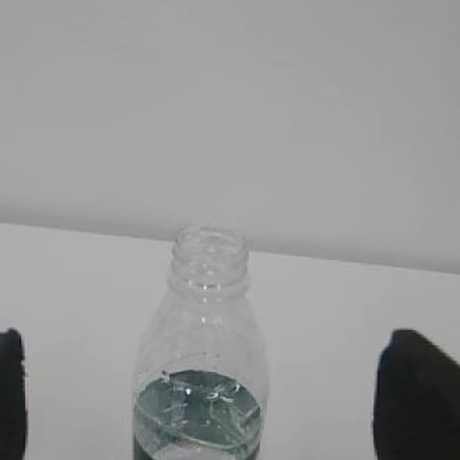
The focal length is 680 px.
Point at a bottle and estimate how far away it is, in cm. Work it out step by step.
Position in the image: (202, 367)
Edge pixels: (133, 399), (266, 400)
Size in the image = sqrt((266 - 133)^2 + (400 - 399)^2) = 133 px
Physical size: about 5.6 cm
Distance = focal length * physical size / size in the image = 680 * 5.6 / 133 = 28.6 cm
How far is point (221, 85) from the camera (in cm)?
54.1
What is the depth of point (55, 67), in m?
0.552
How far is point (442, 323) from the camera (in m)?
0.512
